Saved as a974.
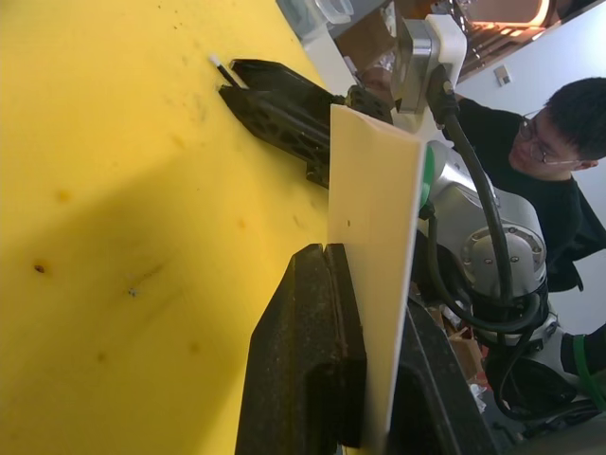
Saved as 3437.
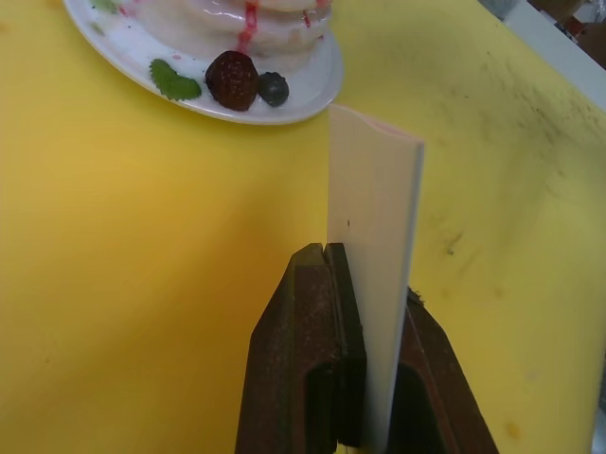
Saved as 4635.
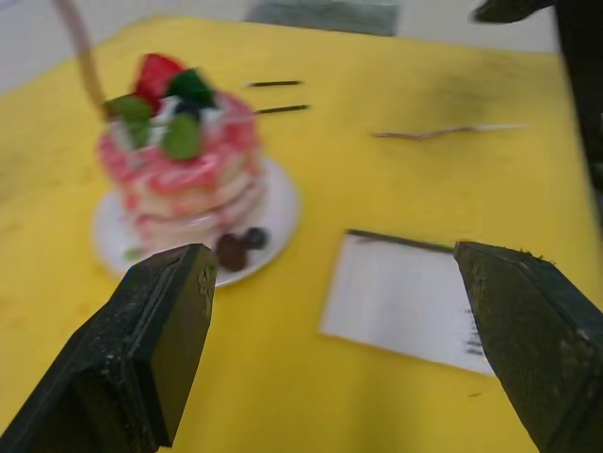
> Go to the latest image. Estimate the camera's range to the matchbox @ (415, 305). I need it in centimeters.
18.9 centimeters
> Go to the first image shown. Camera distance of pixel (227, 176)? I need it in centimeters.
18.6 centimeters
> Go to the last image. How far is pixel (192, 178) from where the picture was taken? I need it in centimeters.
16.9 centimeters
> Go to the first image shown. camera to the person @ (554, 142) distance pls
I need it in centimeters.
90.4 centimeters
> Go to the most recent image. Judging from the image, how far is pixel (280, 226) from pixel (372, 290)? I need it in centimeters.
6.3 centimeters
